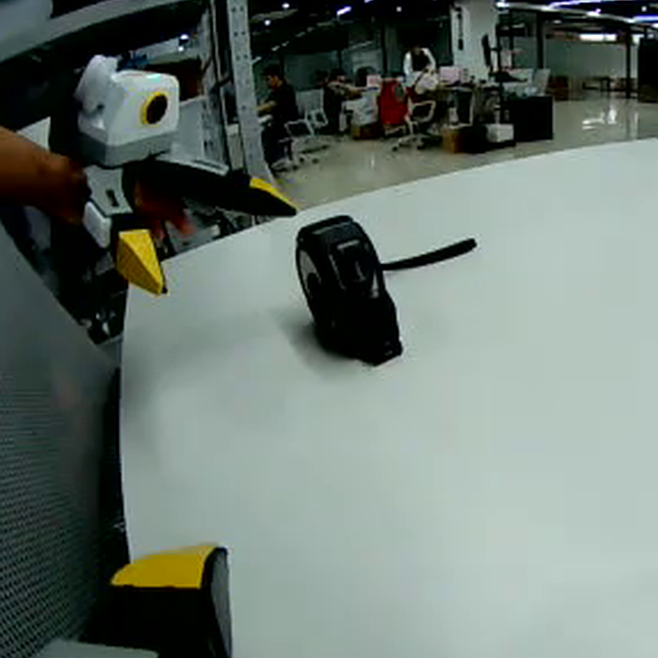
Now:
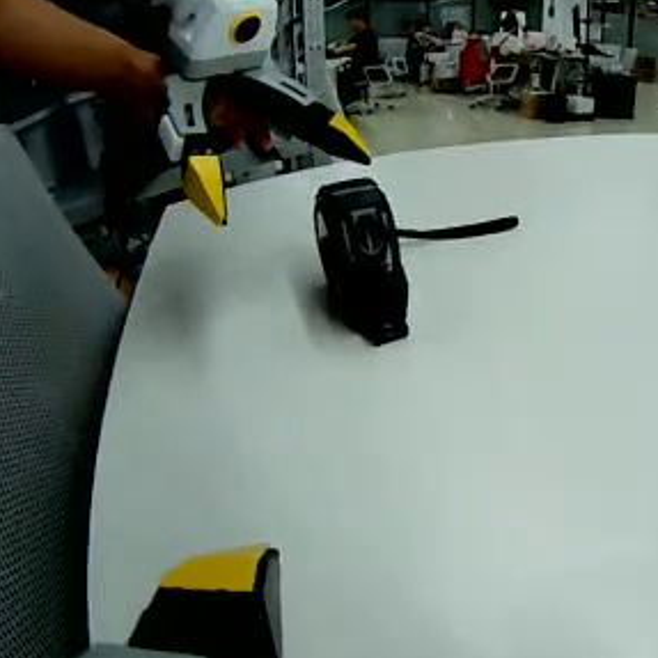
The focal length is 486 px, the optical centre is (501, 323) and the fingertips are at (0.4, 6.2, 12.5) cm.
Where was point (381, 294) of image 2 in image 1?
[375, 317]
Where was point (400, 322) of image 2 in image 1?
[395, 340]
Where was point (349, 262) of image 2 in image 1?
[340, 292]
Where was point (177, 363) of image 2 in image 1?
[180, 408]
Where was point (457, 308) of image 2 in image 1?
[440, 324]
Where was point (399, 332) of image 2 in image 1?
[396, 350]
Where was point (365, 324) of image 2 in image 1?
[361, 348]
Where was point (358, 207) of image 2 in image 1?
[342, 241]
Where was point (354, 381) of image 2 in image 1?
[361, 399]
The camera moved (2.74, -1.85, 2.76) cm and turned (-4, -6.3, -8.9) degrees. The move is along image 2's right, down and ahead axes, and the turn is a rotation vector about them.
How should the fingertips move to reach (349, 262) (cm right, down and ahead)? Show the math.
Same point in image 1: (340, 292)
Lens distortion: small
Corrected for the turn = (340, 292) rotated by (4, 6.3, 8.9) degrees = (405, 239)
Parallax in x = 405 − 349 = 56 px
Pixels from centre = 405 − 501 = -96 px
Depth = (focal length × move right − pixels from centre × move ahead) / parallax = (486 × 2.74 − (-96) × 2.76) / 56 = (1331.64 − (-264.96)) / 56 = 1596.6 / 56 = 28.5 cm
Right of the camera ≈ -9.3 cm
Down from the camera ≈ -3.7 cm
From the fingertips = (right, down, depth) − fingertips = (-9.3, -3.7, 28.5) − (0.4, 6.2, 12.5) = (-9.7, -9.9, 16.0) cm
Between the fingers? no
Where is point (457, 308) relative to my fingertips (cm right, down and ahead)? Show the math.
Same point in image 1: (440, 324)
Lens distortion: small
Corrected for the turn = (440, 324) rotated by (4, 6.3, 8.9) degrees = (497, 285)
Parallax in x = 497 − 457 = 40 px
Pixels from centre = 497 − 501 = -4 px
Depth = (focal length × move right − pixels from centre × move ahead) / parallax = (486 × 2.74 − (-4) × 2.76) / 40 = (1331.64 − (-11.04)) / 40 = 1342.68 / 40 = 33.6 cm
Right of the camera = (x − centre x) × depth / focal length = (457 − 501) × 33.6 / 486 = -3.0 cm
Down from the camera = (y − centre y) × depth / focal length = (308 − 323) × 33.6 / 486 = -1.0 cm
From the fingertips = (right, down, depth) − fingertips = (-3.0, -1.0, 33.6) − (0.4, 6.2, 12.5) = (-3.4, -7.2, 21.1) cm
Between the fingers? no
